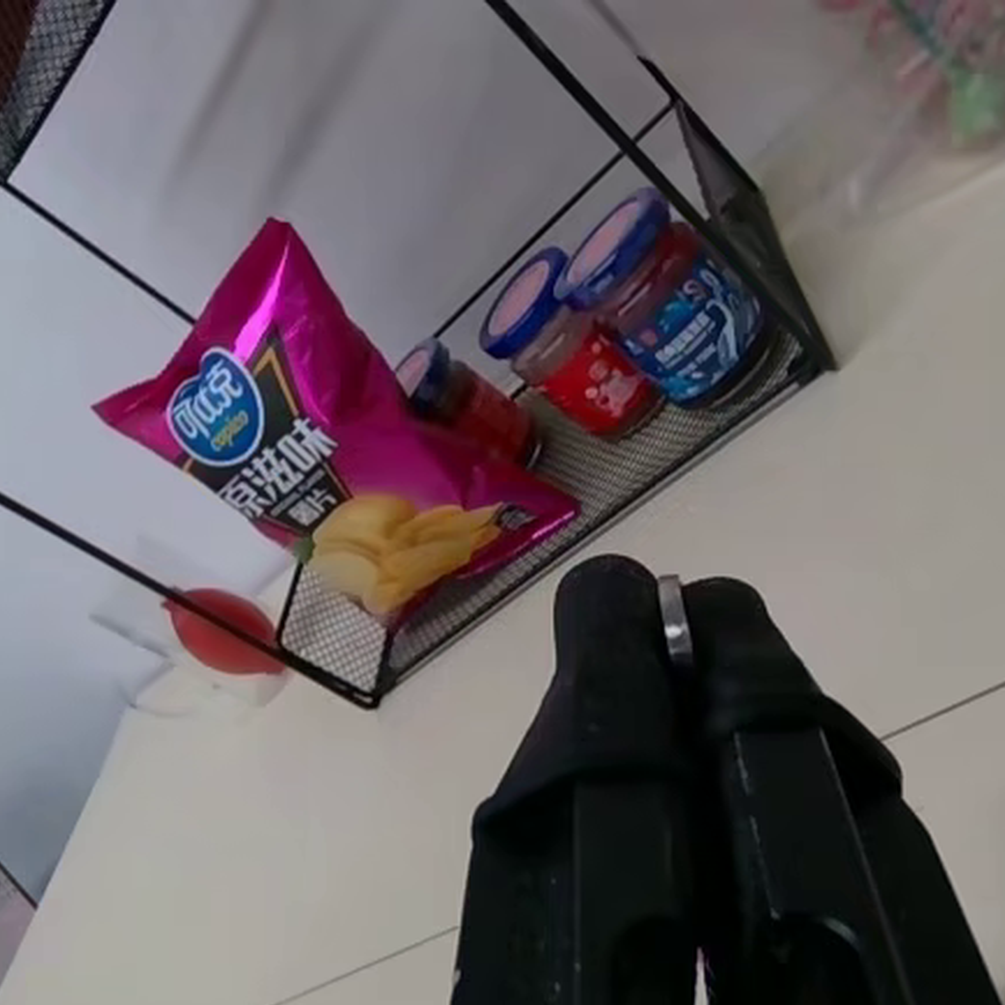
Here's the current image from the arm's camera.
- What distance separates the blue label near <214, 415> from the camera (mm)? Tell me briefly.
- The blue label near <214, 415> has a depth from the camera of 410 mm.
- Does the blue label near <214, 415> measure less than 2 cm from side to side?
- No.
